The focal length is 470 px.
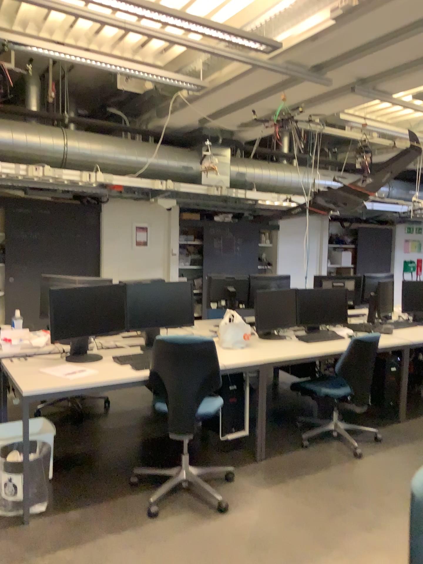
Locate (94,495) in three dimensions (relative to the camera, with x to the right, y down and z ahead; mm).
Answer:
(-704, 1289, 2814)

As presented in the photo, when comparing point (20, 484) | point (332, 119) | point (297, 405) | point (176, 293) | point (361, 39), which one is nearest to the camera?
point (20, 484)

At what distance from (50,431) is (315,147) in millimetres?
3085

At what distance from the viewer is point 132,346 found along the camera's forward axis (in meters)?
3.57

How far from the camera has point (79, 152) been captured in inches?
182

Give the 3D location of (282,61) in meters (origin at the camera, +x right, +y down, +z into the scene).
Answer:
(0.48, -1.51, 3.24)

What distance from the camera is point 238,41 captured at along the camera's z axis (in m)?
2.96

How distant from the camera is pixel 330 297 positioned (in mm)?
4496

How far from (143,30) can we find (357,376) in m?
2.81

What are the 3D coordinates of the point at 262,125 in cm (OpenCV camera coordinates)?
(52, -162, 493)

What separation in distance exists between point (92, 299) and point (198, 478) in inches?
53.4

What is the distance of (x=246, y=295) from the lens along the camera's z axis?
4836 millimetres

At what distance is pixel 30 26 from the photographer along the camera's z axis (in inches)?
131

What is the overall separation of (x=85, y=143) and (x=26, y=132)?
0.56 metres

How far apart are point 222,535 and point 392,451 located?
1689mm

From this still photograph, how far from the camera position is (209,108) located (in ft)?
14.2

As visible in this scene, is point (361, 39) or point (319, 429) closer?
point (361, 39)

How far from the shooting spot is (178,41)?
2.95 metres

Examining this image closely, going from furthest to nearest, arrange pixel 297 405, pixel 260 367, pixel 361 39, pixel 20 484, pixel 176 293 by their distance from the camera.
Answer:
pixel 297 405 > pixel 176 293 > pixel 260 367 > pixel 361 39 > pixel 20 484

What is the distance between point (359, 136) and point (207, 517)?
3061 millimetres

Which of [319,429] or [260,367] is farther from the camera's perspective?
[319,429]

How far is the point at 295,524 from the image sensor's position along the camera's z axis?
2572 millimetres

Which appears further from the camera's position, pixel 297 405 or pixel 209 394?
pixel 297 405
